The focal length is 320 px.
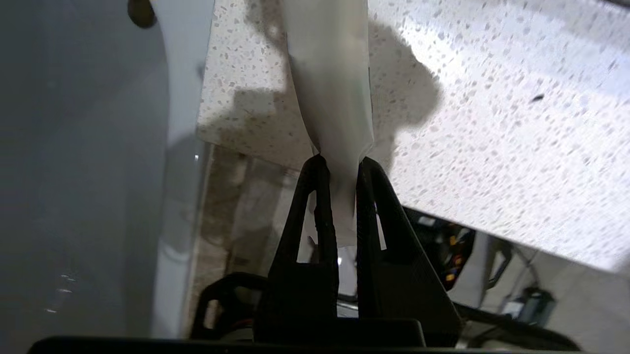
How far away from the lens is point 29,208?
1040 mm

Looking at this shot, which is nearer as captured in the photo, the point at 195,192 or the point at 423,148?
the point at 423,148

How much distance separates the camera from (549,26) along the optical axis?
20.3 cm

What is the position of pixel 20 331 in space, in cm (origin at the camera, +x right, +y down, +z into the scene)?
(-106.4, 54.9, 114.9)

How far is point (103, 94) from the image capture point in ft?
3.115

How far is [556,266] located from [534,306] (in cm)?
17.7

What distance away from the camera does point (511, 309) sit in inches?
48.73

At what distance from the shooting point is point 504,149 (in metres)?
0.235

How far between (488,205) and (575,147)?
7.0 centimetres

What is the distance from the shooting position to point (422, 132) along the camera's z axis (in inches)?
9.39

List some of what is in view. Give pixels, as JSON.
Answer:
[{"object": "long white toiletry packet", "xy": [327, 73]}]

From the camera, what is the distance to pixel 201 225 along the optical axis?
2.073ft

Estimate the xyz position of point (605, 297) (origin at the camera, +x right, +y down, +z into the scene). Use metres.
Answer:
(1.071, 0.440, 1.182)

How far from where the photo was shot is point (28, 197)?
1.027 metres

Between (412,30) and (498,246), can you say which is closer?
(412,30)

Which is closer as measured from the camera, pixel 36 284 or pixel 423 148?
pixel 423 148

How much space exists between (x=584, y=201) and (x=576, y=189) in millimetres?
12

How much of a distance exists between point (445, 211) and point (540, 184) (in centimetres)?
7.0
